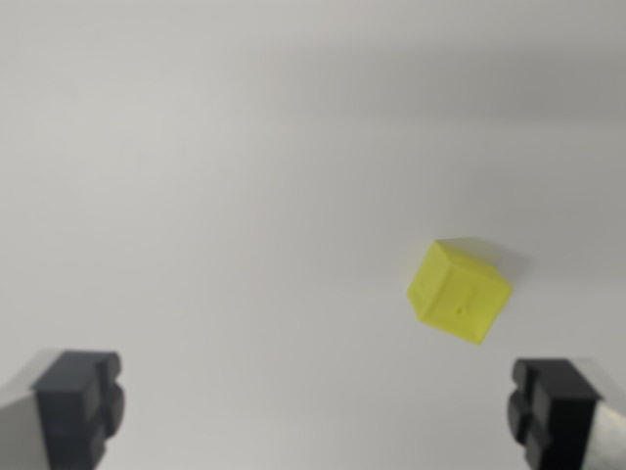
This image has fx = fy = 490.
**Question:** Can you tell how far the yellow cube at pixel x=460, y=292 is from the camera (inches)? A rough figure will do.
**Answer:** 15 inches, roughly.

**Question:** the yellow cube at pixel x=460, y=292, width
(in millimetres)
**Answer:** I'd put it at 71 millimetres.

